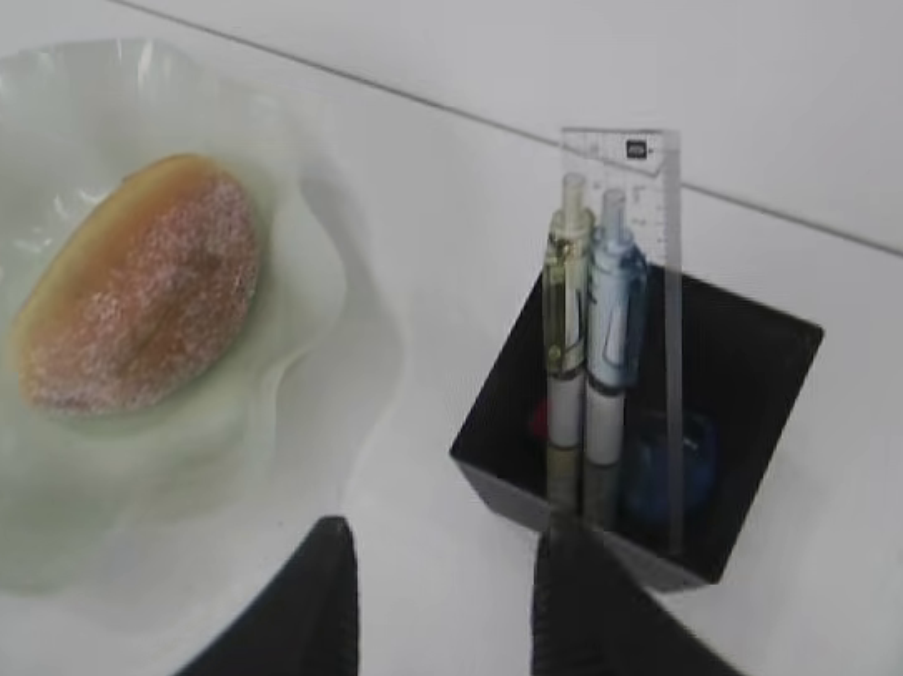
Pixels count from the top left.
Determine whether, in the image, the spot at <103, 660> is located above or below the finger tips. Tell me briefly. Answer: The spot at <103, 660> appears below the finger tips in the image.
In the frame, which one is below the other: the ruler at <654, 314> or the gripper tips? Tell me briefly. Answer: In the frame, the gripper tips are below the ruler at <654, 314>.
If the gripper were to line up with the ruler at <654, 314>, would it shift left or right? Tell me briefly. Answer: right
